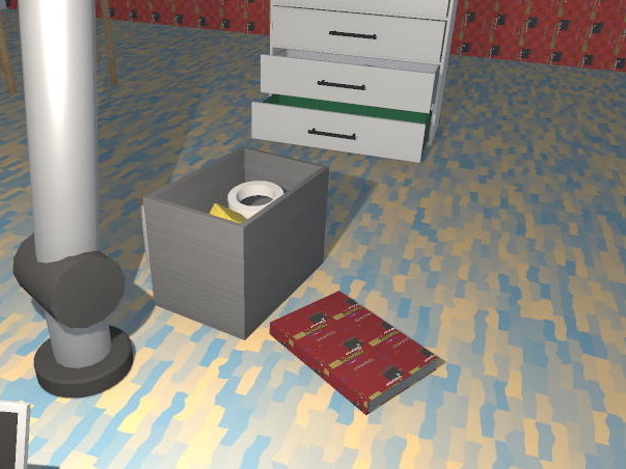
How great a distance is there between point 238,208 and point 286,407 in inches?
15.29

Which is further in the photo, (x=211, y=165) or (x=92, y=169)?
(x=211, y=165)

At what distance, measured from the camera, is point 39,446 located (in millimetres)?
778

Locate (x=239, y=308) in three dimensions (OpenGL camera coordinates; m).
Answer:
(-0.124, -0.124, -0.967)

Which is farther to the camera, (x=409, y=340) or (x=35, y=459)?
(x=409, y=340)

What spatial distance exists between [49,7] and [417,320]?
2.508 ft

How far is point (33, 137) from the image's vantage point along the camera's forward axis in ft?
2.360

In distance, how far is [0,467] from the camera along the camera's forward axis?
0.603 m

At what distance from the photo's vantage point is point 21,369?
90.5 cm

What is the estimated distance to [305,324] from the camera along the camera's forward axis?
3.279 feet

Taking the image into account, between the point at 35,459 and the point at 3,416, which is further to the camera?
the point at 35,459

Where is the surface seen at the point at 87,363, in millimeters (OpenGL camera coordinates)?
(-339, -195, -867)

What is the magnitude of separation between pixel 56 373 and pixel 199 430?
0.234 metres

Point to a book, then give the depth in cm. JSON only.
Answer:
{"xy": [353, 350], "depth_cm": 94.5}

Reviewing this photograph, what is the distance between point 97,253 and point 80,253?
22 mm

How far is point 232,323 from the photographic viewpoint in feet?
3.250

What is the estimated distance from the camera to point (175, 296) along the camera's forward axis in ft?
3.383

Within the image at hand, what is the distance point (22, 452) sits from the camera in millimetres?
603
